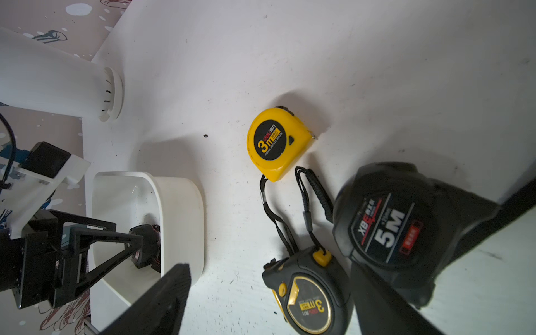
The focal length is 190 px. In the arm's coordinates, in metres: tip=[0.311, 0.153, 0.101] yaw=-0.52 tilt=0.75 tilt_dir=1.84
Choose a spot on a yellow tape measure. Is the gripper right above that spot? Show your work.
Yellow tape measure: pixel (280, 137)
Going straight down, the gripper lands at: (325, 228)
Offset right in the image ~ -0.031 m
Offset up in the image ~ 0.077 m
Image right, in the arm's axes = (cos(yaw), sin(yaw)) = (cos(-0.52), sin(-0.52)) = (0.868, -0.497)
Image up, in the arm's axes = (-sin(yaw), cos(yaw)) = (0.497, 0.868)
Move = offset right * image right + offset up * image up = -0.031 * (0.868, -0.497) + 0.077 * (0.497, 0.868) = (0.011, 0.082) m
Target = tip + move = (0.311, 0.153) + (0.011, 0.082) = (0.322, 0.235) m
Distance to move = sqrt(0.011**2 + 0.082**2) = 0.083 m
Lined up (within 0.02 m)? 0.083 >= 0.02, so no
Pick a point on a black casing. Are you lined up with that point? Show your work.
Black casing: pixel (458, 210)
Going straight down, the gripper lands at: (325, 228)
Offset right in the image ~ 0.082 m
Offset up in the image ~ 0.030 m
Image right, in the arm's axes = (cos(yaw), sin(yaw)) = (cos(-0.52), sin(-0.52)) = (0.868, -0.497)
Image up, in the arm's axes = (-sin(yaw), cos(yaw)) = (0.497, 0.868)
Move = offset right * image right + offset up * image up = 0.082 * (0.868, -0.497) + 0.030 * (0.497, 0.868) = (0.086, -0.015) m
Target = tip + move = (0.311, 0.153) + (0.086, -0.015) = (0.397, 0.138) m
Distance to move = sqrt(0.086**2 + (-0.015)**2) = 0.087 m
Lined up (within 0.02 m)? 0.087 >= 0.02, so no
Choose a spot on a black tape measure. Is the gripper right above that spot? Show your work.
Black tape measure: pixel (308, 282)
Going straight down, the gripper lands at: (325, 228)
Offset right in the image ~ -0.004 m
Offset up in the image ~ -0.032 m
Image right, in the arm's axes = (cos(yaw), sin(yaw)) = (cos(-0.52), sin(-0.52)) = (0.868, -0.497)
Image up, in the arm's axes = (-sin(yaw), cos(yaw)) = (0.497, 0.868)
Move = offset right * image right + offset up * image up = -0.004 * (0.868, -0.497) + (-0.032) * (0.497, 0.868) = (-0.019, -0.026) m
Target = tip + move = (0.311, 0.153) + (-0.019, -0.026) = (0.292, 0.127) m
Distance to move = sqrt((-0.019)**2 + (-0.026)**2) = 0.032 m
Lined up (within 0.02 m)? 0.032 >= 0.02, so no
